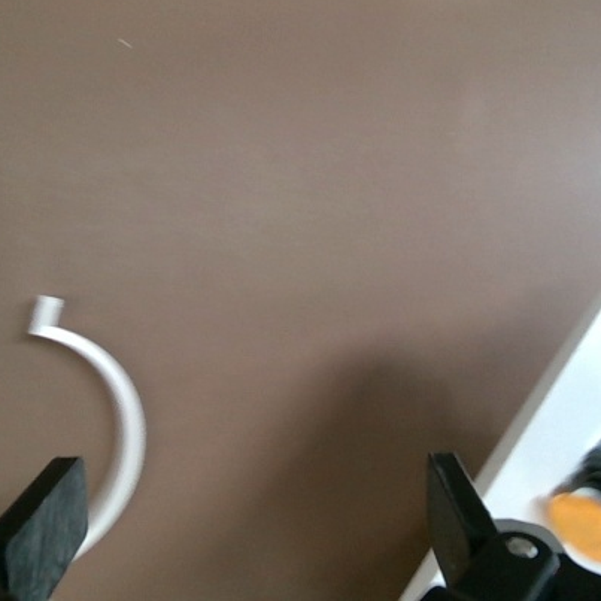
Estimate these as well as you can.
- What direction, left or right, puts the gripper in line with the strip located at 120,422?
- left
- If the hand keeps moving straight where it points, how far until the fingertips are level with the strip located at 120,422?
- roughly 229 mm
